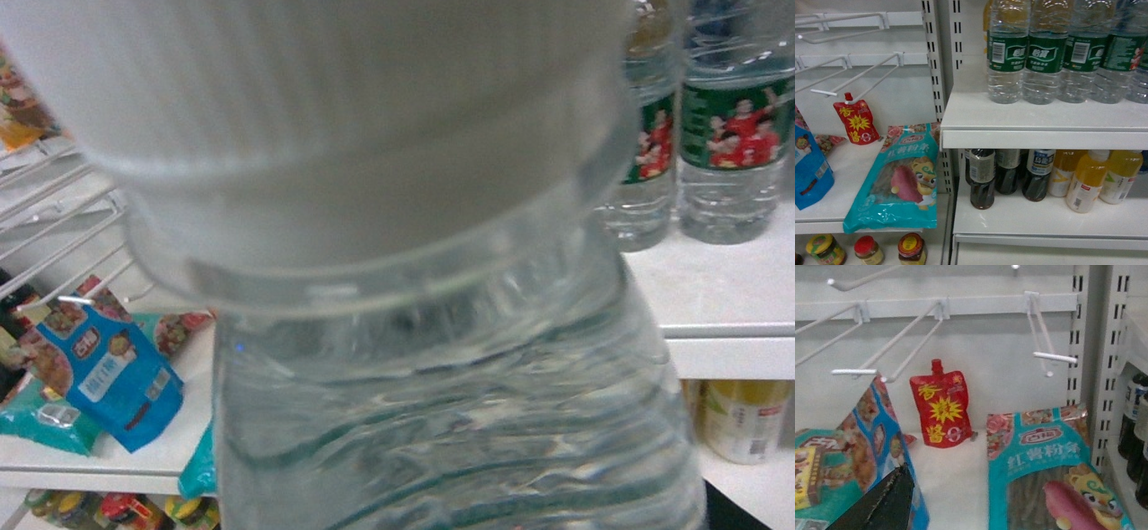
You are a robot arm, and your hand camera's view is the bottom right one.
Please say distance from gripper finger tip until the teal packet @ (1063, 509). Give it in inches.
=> approximately 16.3 inches
